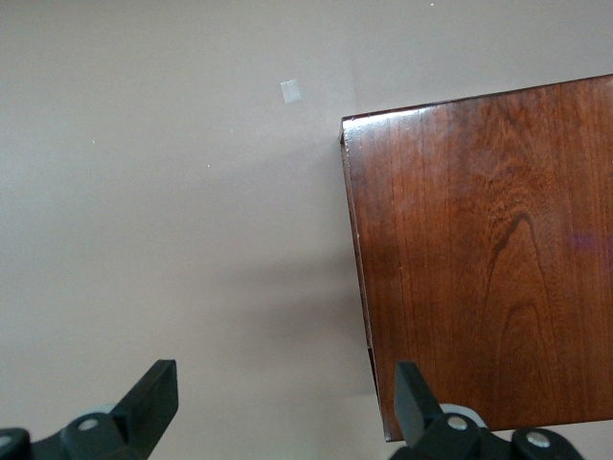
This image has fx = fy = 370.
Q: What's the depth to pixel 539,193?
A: Roughly 13.6 inches from the viewpoint.
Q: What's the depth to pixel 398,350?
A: Roughly 14.8 inches from the viewpoint.
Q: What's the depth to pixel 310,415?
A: Roughly 24.5 inches from the viewpoint.
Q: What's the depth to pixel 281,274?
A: Roughly 23.1 inches from the viewpoint.
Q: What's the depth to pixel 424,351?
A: Roughly 14.8 inches from the viewpoint.
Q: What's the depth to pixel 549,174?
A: Roughly 13.5 inches from the viewpoint.
